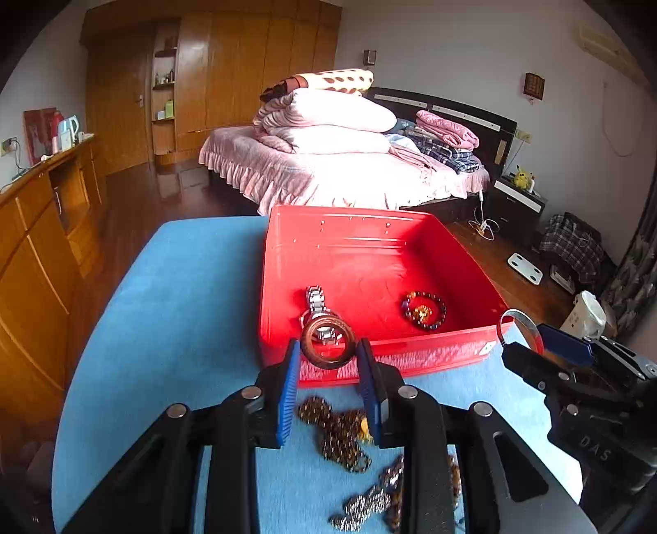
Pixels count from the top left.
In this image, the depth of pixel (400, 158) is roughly 1.27 meters.
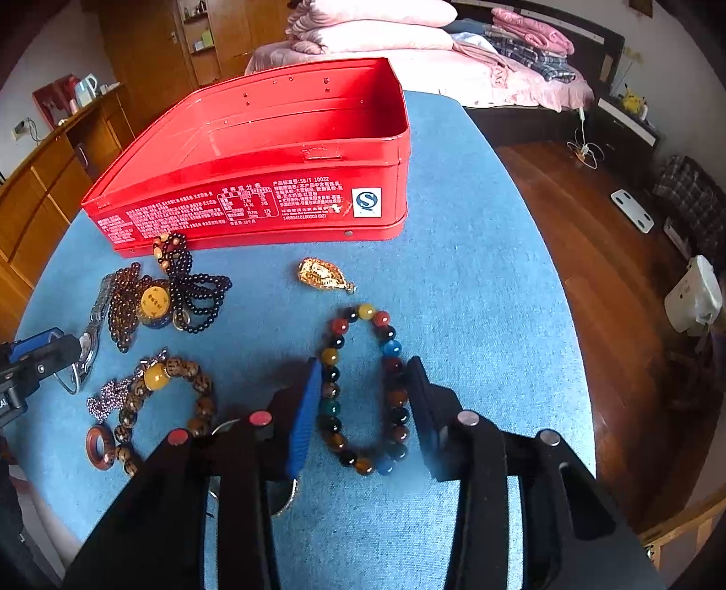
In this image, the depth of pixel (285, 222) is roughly 0.15 meters.
